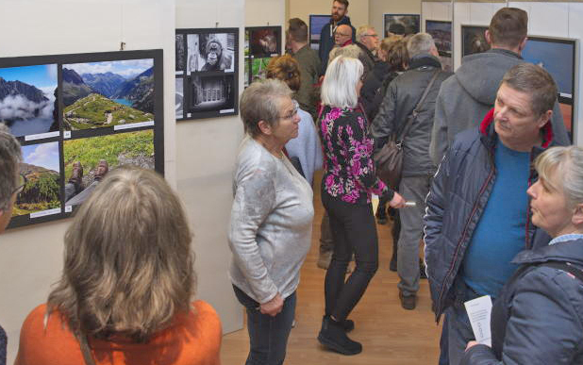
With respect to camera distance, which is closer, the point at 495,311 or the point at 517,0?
the point at 495,311

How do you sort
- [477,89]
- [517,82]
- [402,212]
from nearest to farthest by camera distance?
1. [517,82]
2. [477,89]
3. [402,212]

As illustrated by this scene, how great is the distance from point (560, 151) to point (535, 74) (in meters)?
0.65

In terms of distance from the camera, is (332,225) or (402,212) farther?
(402,212)

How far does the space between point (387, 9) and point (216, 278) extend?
10132 mm

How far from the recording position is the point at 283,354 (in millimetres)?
3440

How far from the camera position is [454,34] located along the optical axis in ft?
24.5

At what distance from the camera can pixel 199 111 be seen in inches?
186

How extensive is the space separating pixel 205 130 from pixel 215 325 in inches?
118

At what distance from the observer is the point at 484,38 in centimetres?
628

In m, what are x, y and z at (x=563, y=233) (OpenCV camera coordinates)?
(0.69, 0.13, 2.11)

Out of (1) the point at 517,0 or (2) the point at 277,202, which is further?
(1) the point at 517,0

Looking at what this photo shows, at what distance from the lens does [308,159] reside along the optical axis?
194 inches

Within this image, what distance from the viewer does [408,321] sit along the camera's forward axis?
5457 mm

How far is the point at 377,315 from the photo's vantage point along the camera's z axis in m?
5.54

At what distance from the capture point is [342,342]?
193 inches

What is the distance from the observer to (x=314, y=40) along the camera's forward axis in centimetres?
1281

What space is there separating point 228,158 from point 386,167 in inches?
45.3

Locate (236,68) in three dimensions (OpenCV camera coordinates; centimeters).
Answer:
(-33, -68, 486)

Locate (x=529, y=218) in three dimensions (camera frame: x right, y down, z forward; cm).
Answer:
(78, 12, 272)

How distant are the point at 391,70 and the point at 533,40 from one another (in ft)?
5.43

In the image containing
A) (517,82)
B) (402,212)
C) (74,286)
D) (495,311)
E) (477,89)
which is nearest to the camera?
(74,286)

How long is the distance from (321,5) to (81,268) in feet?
40.8
